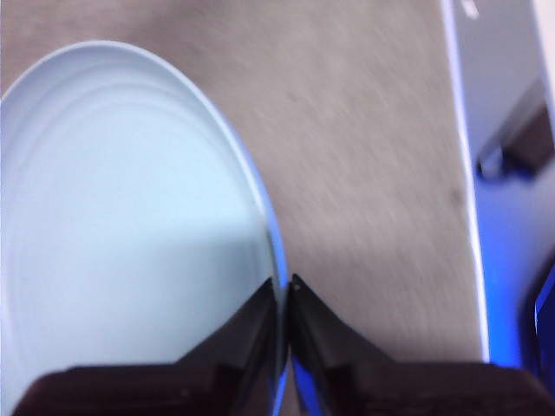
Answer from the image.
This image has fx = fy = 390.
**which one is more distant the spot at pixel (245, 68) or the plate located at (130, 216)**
spot at pixel (245, 68)

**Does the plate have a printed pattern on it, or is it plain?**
The plate is plain, with no printed pattern visible.

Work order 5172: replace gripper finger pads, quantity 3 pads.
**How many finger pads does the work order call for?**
The work order calls for 3 pads.

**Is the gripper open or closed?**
Closed on the rim

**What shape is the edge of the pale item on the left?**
Curved and rounded

